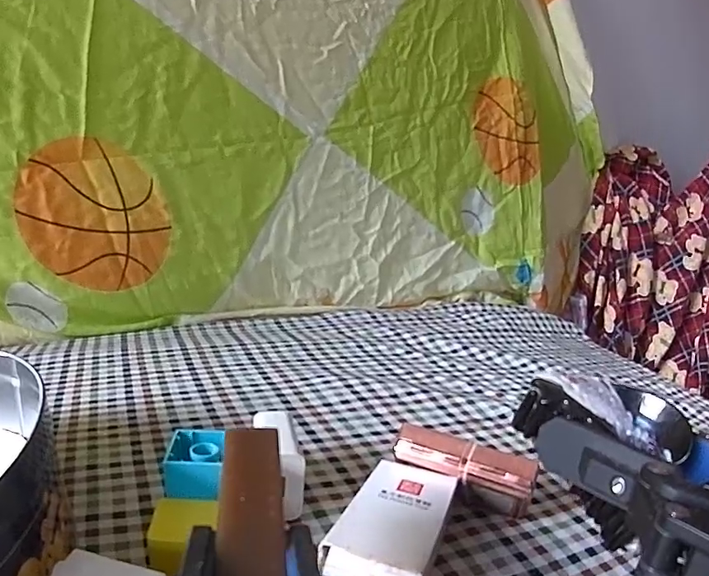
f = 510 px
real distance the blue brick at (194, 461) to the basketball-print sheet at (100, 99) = 388 mm
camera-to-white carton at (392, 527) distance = 185 mm
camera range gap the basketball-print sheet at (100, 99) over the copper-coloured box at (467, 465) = 192 mm
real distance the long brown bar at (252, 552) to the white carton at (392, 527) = 103 mm
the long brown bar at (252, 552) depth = 97 mm
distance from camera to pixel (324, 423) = 330 mm
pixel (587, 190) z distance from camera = 857 mm
